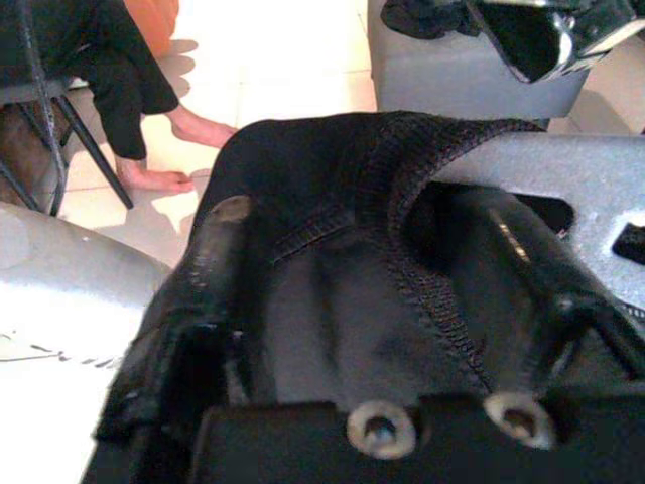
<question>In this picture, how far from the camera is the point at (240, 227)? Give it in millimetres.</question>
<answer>79 mm from the camera.</answer>
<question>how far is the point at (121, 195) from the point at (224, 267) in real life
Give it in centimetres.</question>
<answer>They're about 108.1 cm apart.</answer>
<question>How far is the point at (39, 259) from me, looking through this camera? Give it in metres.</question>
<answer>Depth: 0.244 m.</answer>
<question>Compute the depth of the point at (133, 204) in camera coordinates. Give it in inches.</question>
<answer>Maybe 41.2 in.</answer>
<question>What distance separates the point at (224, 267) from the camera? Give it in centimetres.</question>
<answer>Depth: 6.6 cm.</answer>
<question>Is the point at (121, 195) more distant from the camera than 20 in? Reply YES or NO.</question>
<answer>YES</answer>
